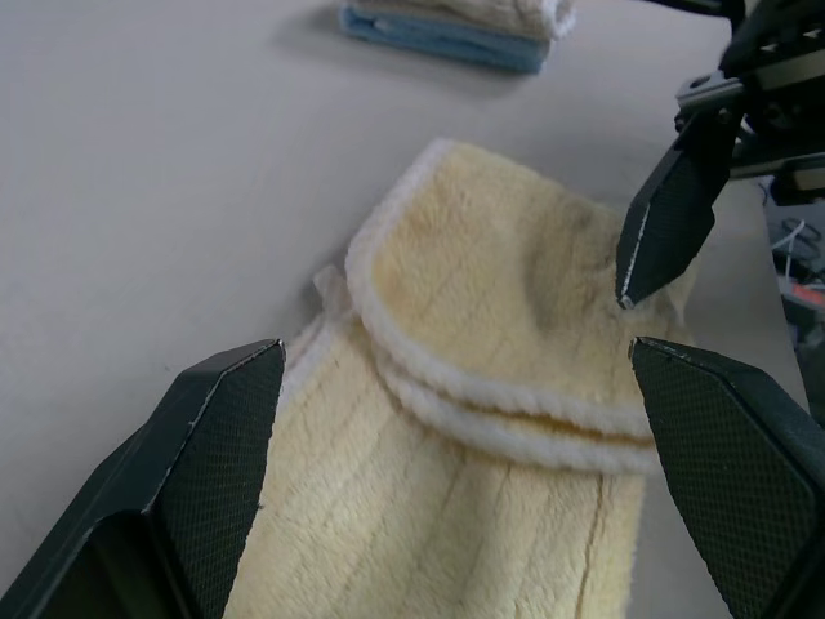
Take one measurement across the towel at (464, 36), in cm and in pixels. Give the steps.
Real size ≈ 15.7 cm
Edge pixels: (356, 36), (561, 36)
Size in the image = 561 − 356 = 205 px
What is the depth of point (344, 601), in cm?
11.7
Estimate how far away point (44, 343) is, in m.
0.17
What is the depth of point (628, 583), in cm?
13.1
